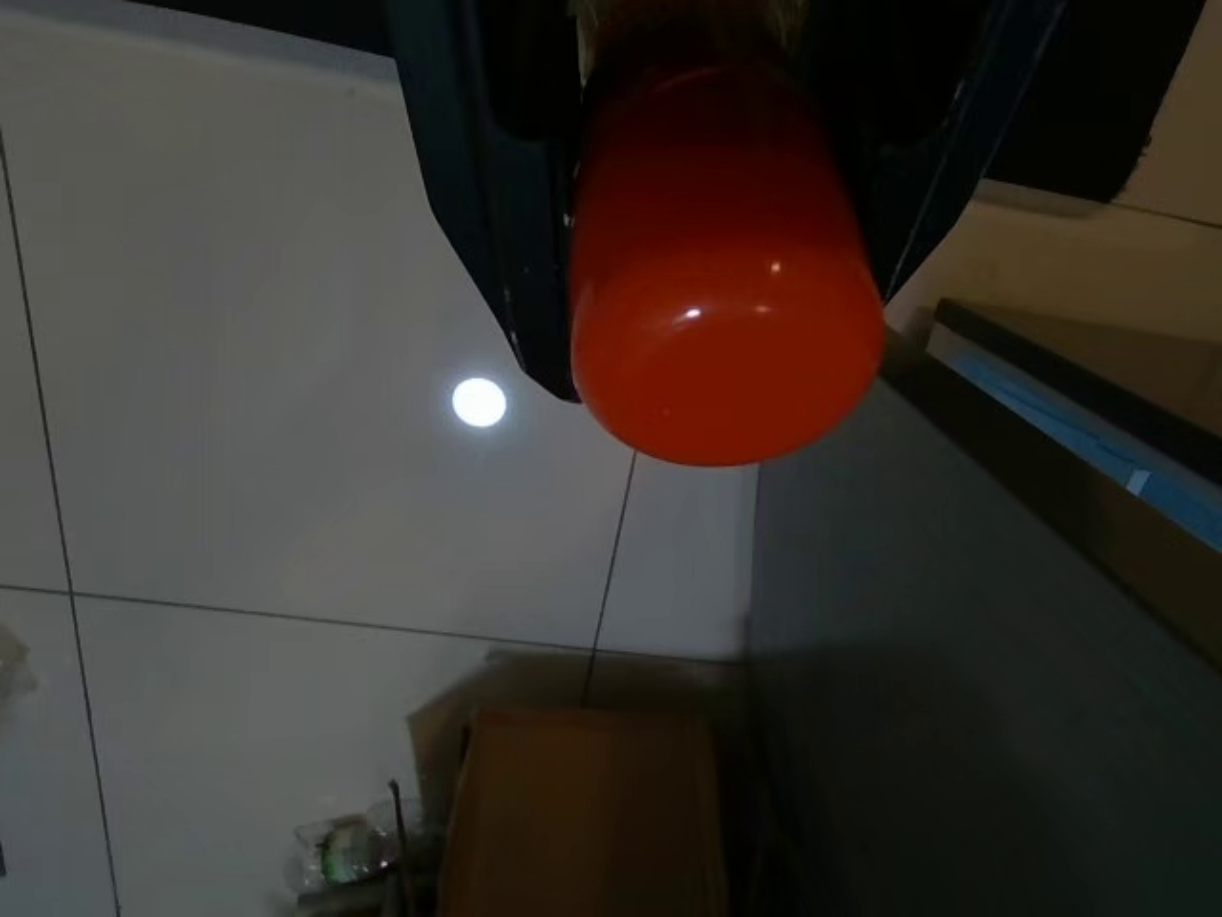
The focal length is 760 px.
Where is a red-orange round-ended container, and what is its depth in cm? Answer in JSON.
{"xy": [728, 310], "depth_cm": 5.9}
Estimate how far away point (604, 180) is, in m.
0.066
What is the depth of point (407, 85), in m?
0.062
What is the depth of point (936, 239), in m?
0.077
